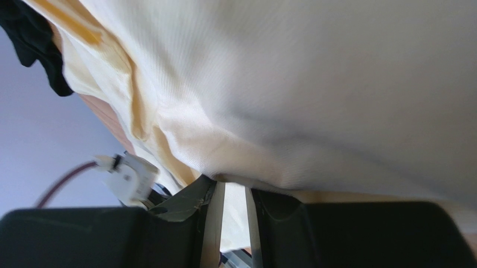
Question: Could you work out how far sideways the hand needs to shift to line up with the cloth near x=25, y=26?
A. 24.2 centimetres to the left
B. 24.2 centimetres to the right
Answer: A

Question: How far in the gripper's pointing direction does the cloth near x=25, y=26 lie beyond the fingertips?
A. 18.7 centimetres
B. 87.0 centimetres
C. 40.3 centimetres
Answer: A

